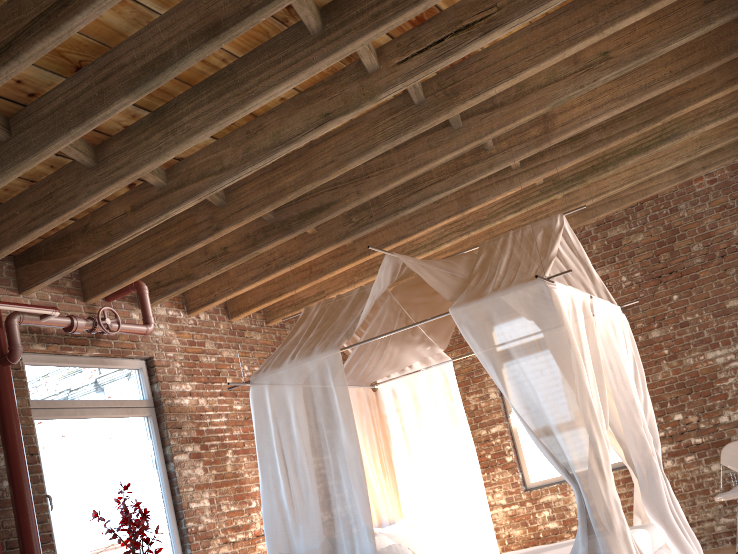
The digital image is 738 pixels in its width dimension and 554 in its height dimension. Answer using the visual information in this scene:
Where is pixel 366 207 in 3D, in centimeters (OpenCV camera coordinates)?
(-2, -54, 709)

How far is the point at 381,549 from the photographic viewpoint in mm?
6197

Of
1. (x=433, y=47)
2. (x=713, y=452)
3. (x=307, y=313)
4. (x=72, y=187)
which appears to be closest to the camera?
(x=433, y=47)

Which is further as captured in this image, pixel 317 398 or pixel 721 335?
pixel 721 335

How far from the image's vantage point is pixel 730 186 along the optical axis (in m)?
8.03

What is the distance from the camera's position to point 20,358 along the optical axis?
5.70 metres

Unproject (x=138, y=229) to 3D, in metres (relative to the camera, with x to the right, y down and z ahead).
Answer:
(-1.50, -0.30, 5.86)

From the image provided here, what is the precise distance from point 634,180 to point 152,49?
191 inches

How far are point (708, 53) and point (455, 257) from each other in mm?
2133

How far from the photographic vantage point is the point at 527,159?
709 centimetres

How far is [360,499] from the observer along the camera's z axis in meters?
5.46

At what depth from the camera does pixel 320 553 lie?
5558 millimetres

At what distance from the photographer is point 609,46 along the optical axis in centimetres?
567

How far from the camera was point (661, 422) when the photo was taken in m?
8.04

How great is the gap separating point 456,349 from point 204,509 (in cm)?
323

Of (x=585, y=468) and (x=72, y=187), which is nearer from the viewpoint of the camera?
(x=585, y=468)

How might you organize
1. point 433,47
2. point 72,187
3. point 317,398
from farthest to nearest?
point 317,398
point 72,187
point 433,47

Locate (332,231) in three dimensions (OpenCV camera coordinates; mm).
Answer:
(-294, -361, 7219)

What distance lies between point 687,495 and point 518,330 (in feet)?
12.4

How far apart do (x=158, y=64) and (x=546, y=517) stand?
236 inches

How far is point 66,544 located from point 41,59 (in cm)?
333

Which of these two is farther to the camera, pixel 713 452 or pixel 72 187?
pixel 713 452

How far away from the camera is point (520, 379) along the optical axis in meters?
5.19
